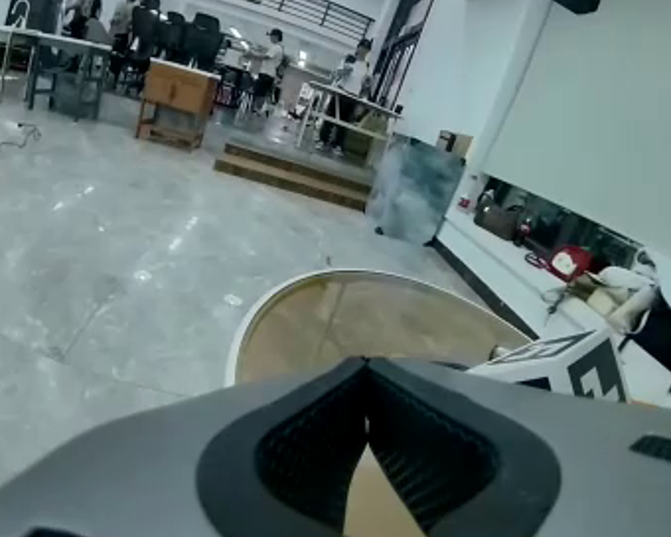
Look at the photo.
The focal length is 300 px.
nearer of the spot at pixel (123, 172) and the spot at pixel (602, 162) ... spot at pixel (602, 162)
the spot at pixel (275, 344) compared to the spot at pixel (466, 36), nearer ... spot at pixel (275, 344)
the spot at pixel (466, 36)–the spot at pixel (602, 162) distance (m) ... 2.00
the spot at pixel (318, 206) range from camera (m) ... 2.40
the spot at pixel (190, 34) depth from viewpoint (m) ... 2.48
the spot at pixel (123, 172) to the spot at pixel (318, 206) straight line (m) ... 1.45
